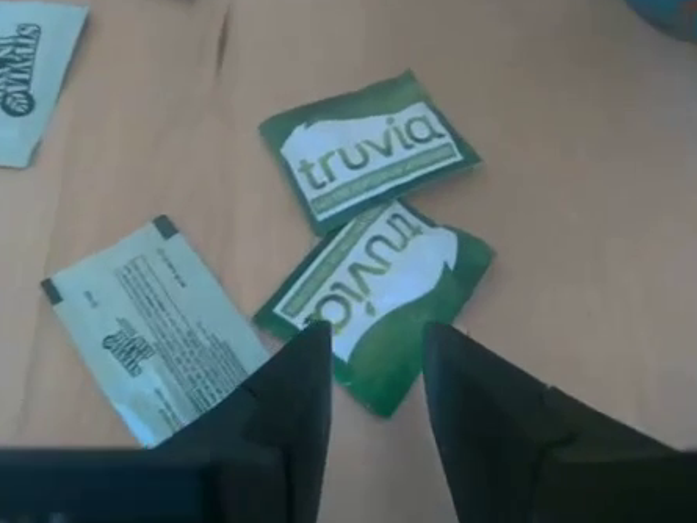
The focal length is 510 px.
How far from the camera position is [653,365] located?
12.6 centimetres

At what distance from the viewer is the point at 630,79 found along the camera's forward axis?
0.167 m

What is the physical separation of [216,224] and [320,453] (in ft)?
0.236

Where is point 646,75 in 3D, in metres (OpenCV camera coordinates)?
(0.098, -0.061, 0.168)

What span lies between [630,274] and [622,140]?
1.80 inches

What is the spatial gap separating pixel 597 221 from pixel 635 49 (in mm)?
74

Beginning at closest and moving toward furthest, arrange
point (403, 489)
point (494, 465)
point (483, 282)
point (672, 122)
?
point (494, 465)
point (403, 489)
point (483, 282)
point (672, 122)

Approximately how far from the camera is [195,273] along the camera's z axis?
0.126 m

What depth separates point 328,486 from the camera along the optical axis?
108 mm

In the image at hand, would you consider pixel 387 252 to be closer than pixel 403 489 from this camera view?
No

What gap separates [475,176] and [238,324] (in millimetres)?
78

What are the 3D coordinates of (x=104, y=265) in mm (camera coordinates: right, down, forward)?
(-61, 1, 126)

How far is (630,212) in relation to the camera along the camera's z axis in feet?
0.473

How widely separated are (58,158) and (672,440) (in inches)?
6.76

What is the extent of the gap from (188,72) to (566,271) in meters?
0.124

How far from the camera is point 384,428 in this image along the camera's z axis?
114 millimetres

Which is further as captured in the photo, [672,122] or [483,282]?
[672,122]

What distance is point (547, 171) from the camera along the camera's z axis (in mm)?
148

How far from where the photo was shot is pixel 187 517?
33mm

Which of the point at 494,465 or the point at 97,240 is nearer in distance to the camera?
the point at 494,465

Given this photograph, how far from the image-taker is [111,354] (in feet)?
0.381

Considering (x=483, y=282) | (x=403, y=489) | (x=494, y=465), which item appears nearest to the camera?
(x=494, y=465)

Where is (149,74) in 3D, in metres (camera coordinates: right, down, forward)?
(-0.061, -0.057, 0.153)
